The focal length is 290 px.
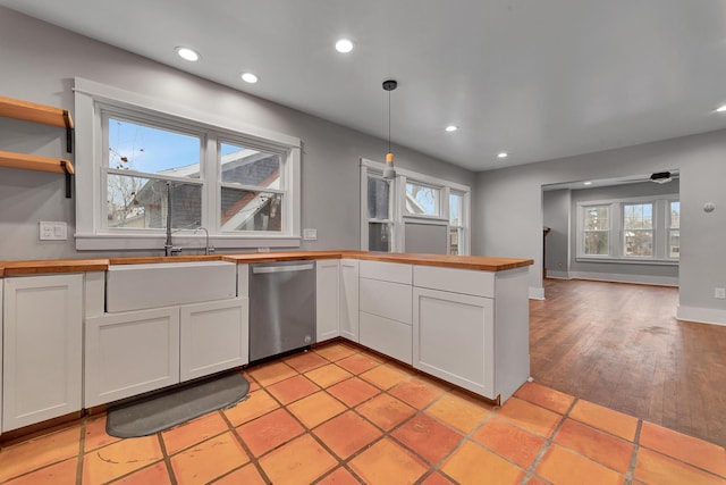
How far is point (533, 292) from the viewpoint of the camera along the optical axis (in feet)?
16.9

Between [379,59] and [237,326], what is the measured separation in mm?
2319

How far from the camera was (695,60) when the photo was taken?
7.36ft

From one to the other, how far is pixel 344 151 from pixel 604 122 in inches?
122

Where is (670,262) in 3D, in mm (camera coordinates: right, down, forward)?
(6996, 464, 6613)

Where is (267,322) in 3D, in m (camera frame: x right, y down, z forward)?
(-0.77, 0.64, 2.33)

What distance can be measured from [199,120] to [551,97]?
10.9 feet

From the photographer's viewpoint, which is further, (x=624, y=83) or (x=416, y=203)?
(x=416, y=203)

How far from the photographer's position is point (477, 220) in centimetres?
602

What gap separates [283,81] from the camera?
8.55 feet

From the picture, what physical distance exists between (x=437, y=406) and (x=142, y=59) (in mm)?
3305

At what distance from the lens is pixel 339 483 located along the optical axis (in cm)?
124

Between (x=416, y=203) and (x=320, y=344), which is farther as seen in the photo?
(x=416, y=203)

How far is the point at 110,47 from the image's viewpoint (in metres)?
2.14

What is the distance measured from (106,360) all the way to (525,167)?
20.2 ft

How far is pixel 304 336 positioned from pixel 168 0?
249cm

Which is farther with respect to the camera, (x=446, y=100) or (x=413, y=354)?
(x=446, y=100)

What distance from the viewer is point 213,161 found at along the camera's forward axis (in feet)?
8.78

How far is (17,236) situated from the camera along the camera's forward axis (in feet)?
6.01

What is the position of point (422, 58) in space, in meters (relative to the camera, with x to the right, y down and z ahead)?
(0.46, -1.43, 2.27)

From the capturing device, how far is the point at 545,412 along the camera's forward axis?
1.75m

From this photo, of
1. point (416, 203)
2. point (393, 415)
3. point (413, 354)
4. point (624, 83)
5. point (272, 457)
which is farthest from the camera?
point (416, 203)

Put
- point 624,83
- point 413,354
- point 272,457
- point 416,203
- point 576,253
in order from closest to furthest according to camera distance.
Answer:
point 272,457, point 413,354, point 624,83, point 416,203, point 576,253
